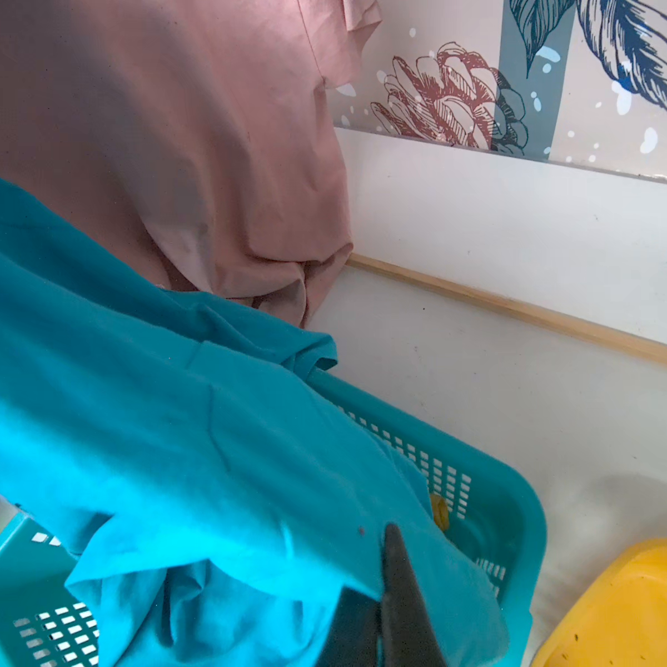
1. Please state the horizontal and vertical adjustment that aligns the gripper's axis with the teal basket seen at 26,623. (in cm) No need to be exact. Tell me briefly.
About 26 cm left and 22 cm down.
2. Along the approach direction, how far is the teal basket seen at 26,623 past the fingertips in cm? No need to be exact. Tell me briefly.
Approx. 9 cm.
